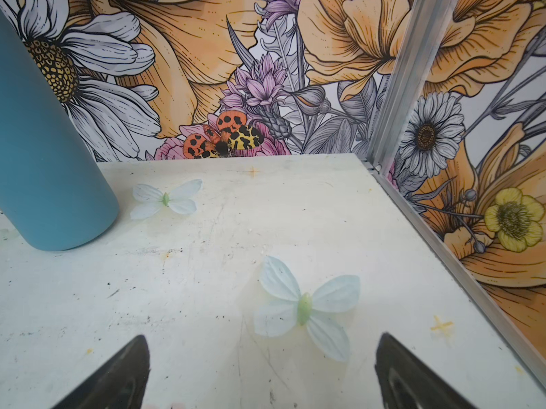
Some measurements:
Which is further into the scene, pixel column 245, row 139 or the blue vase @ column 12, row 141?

pixel column 245, row 139

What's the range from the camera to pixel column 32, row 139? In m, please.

0.191m

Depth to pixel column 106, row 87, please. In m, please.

0.359m

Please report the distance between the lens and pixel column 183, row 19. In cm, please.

32.7cm

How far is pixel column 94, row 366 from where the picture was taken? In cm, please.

16.9cm

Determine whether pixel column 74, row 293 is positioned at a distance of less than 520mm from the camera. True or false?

true

